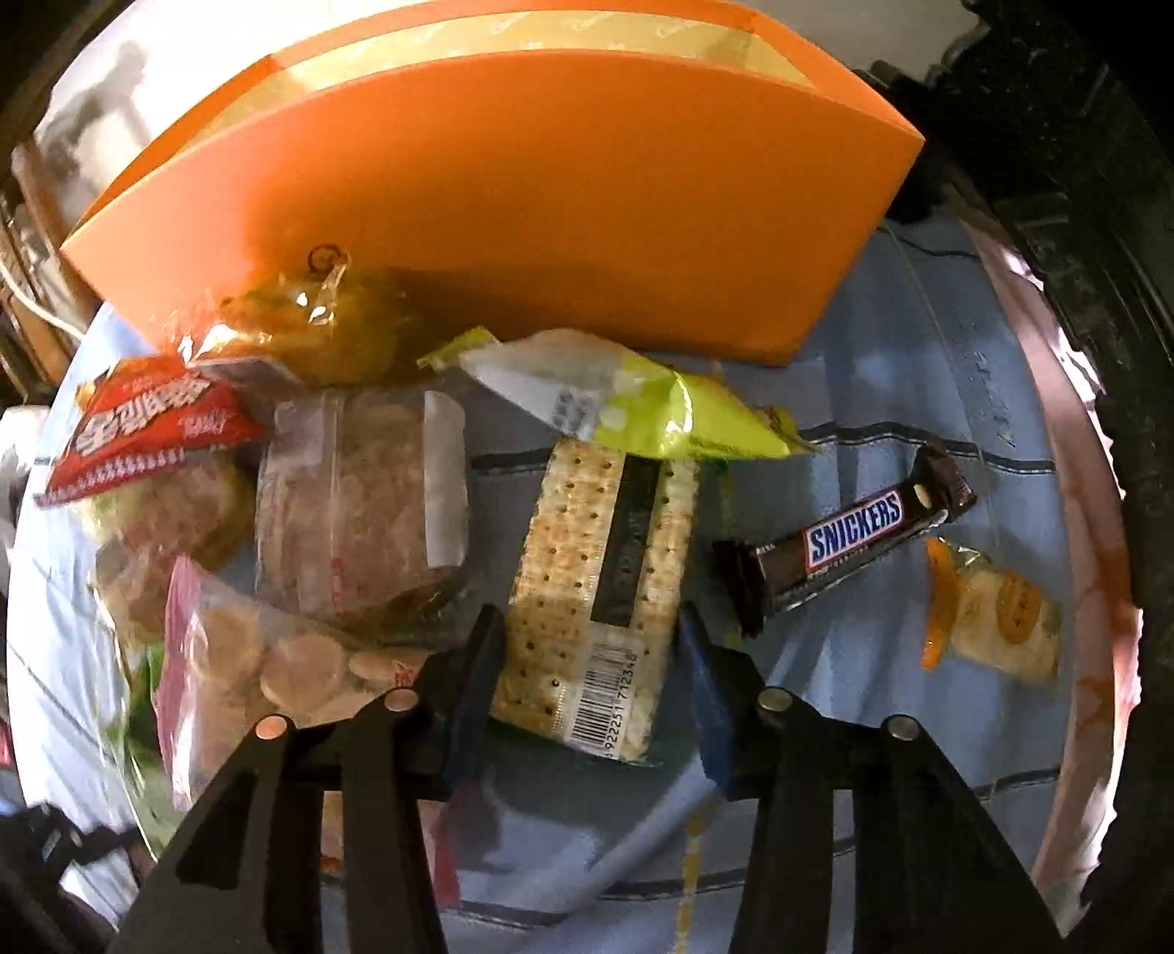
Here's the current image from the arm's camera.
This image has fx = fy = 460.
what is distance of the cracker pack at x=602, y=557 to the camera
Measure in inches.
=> 4.7in
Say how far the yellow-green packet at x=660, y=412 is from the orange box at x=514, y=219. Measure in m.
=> 0.070m
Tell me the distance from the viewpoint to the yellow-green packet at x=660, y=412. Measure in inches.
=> 4.0in
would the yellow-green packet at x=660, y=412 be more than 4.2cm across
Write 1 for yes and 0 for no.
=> 0
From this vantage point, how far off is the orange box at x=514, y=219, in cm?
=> 11.0cm
